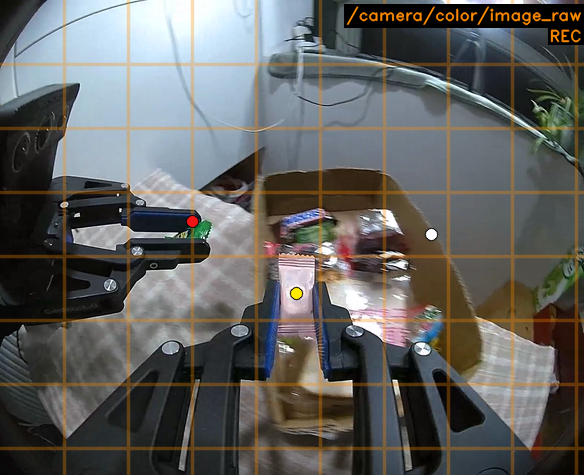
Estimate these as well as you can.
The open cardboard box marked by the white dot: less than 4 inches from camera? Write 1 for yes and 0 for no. 0
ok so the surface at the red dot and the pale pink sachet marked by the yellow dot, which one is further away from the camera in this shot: The surface at the red dot.
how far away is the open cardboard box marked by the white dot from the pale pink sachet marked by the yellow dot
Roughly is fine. 6 inches.
